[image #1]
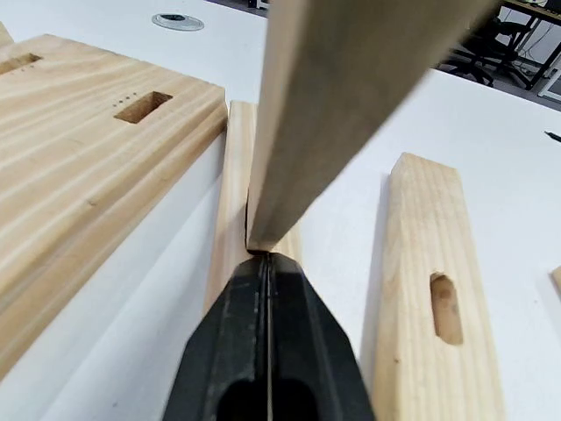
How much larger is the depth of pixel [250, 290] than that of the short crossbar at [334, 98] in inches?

Pixel [250, 290] is farther from the camera than the short crossbar at [334, 98] by 1.4 inches.

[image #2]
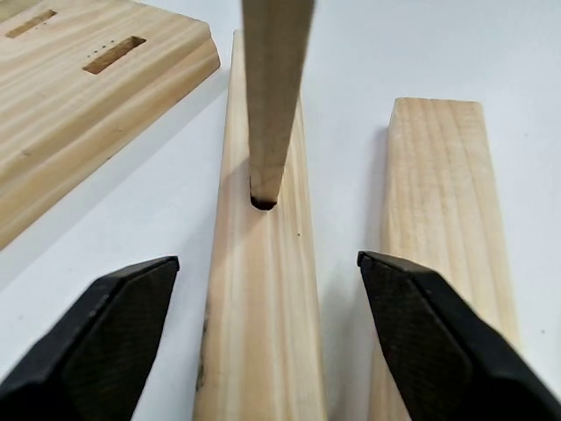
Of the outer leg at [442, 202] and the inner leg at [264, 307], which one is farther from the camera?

Of the inner leg at [264, 307] and the outer leg at [442, 202], the one sitting further away is the outer leg.

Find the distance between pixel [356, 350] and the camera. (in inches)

Measured from the camera, pixel [356, 350] is 4.1 inches away.

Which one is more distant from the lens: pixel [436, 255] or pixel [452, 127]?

Out of pixel [436, 255] and pixel [452, 127], the one further from the camera is pixel [452, 127].

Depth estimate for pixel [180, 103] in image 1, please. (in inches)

The image puts pixel [180, 103] in image 1 at a depth of 6.1 inches.

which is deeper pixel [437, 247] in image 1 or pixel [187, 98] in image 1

Between pixel [437, 247] in image 1 and pixel [187, 98] in image 1, the greater distance from the camera belongs to pixel [187, 98] in image 1.

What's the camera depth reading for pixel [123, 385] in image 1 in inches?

Seen from the camera, pixel [123, 385] in image 1 lies at a depth of 3.5 inches.

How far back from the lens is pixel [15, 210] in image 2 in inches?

Judging by eye, pixel [15, 210] in image 2 is 4.7 inches from the camera.

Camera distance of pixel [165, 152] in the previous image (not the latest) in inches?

Judging by eye, pixel [165, 152] in the previous image (not the latest) is 5.3 inches from the camera.

